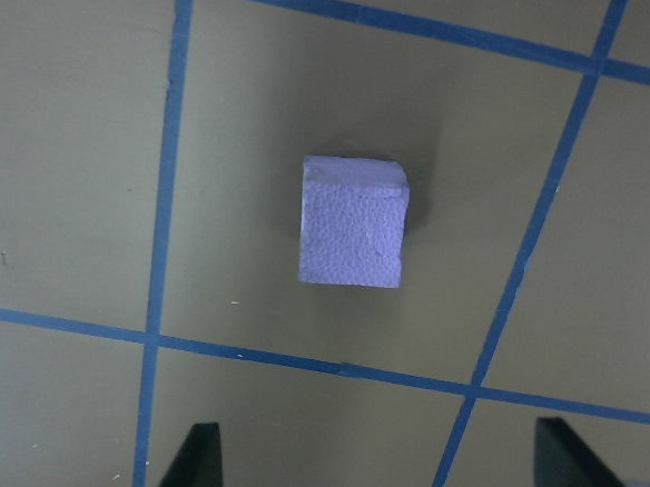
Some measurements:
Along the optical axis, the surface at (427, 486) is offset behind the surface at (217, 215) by 3 in.
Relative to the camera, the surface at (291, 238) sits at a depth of 13 in.
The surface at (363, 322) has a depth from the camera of 14 in.
